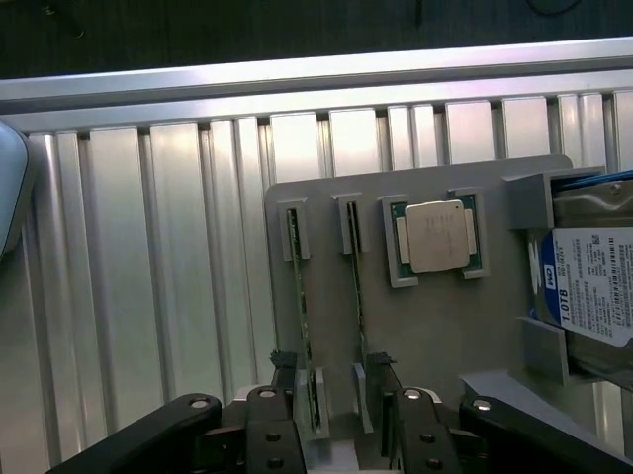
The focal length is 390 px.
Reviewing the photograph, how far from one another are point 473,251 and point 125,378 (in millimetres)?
242

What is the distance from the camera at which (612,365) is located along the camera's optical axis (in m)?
0.192

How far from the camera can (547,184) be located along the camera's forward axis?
0.723 ft

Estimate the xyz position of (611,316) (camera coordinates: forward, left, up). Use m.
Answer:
(0.189, -0.145, -0.037)

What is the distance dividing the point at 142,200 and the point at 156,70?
8.7 cm

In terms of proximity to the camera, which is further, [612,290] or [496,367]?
[496,367]

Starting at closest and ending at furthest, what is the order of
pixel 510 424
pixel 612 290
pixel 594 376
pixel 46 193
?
pixel 510 424 < pixel 612 290 < pixel 594 376 < pixel 46 193

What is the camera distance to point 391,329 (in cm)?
25.6

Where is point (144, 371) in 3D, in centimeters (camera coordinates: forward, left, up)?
(25.8, 11.4, -8.7)

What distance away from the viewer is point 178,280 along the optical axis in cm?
25.9

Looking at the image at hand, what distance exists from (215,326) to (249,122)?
0.453 ft

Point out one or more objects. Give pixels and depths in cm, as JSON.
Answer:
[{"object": "blue-labelled hard drive", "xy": [594, 285], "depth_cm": 19.8}, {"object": "processor chip", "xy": [435, 237], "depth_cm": 24.2}, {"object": "grey holder", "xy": [446, 336], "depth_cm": 25.7}]

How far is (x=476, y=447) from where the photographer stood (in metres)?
0.094

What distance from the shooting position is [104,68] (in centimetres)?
106.7

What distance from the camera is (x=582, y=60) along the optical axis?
0.267 meters

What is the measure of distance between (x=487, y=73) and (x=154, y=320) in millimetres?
284

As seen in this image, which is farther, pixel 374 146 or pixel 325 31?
pixel 325 31

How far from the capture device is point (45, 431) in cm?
25.7
